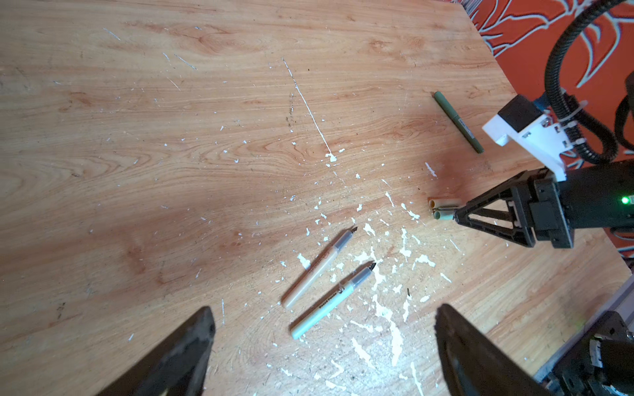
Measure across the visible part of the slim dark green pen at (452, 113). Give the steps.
Physical size ≈ 13.9 cm
Edge pixels: (435, 92), (482, 152)
Size in the image = √((482 − 435)² + (152 − 92)²) = 76 px
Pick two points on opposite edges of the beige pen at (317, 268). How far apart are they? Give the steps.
Physical size ≈ 12.0 cm
Edge pixels: (282, 304), (357, 229)
Size in the image = √((357 − 282)² + (304 − 229)²) = 106 px
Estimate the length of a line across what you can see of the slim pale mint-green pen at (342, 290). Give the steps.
Physical size ≈ 12.2 cm
Edge pixels: (292, 335), (375, 263)
Size in the image = √((375 − 292)² + (335 − 263)²) = 110 px
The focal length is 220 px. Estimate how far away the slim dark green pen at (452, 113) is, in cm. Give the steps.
Depth = focal length × physical size / size in the image = 220 × 13.9 / 76 = 40.2 cm
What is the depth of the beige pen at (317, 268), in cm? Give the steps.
Depth = focal length × physical size / size in the image = 220 × 12.0 / 106 = 24.9 cm
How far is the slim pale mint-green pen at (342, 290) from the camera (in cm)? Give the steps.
Depth = focal length × physical size / size in the image = 220 × 12.2 / 110 = 24.4 cm
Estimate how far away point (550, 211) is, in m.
0.213
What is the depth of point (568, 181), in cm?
22.2
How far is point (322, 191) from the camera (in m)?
0.300
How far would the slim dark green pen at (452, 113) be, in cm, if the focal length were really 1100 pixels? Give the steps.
Depth = focal length × physical size / size in the image = 1100 × 13.9 / 76 = 201.2 cm
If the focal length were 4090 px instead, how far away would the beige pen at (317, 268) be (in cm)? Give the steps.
Depth = focal length × physical size / size in the image = 4090 × 12.0 / 106 = 463.0 cm
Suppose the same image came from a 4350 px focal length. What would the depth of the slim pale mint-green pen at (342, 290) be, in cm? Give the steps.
Depth = focal length × physical size / size in the image = 4350 × 12.2 / 110 = 482.5 cm
